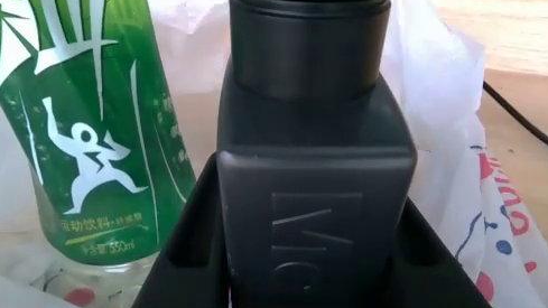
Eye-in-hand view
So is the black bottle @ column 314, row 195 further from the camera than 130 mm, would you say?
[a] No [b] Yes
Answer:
a
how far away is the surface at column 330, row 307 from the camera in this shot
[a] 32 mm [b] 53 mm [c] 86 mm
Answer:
c
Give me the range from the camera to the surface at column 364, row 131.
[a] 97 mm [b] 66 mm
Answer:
b
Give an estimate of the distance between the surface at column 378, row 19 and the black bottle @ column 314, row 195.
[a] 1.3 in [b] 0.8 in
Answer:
a
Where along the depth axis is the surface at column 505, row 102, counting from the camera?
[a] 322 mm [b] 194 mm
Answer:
a
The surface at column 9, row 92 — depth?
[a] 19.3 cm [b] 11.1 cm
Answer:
b
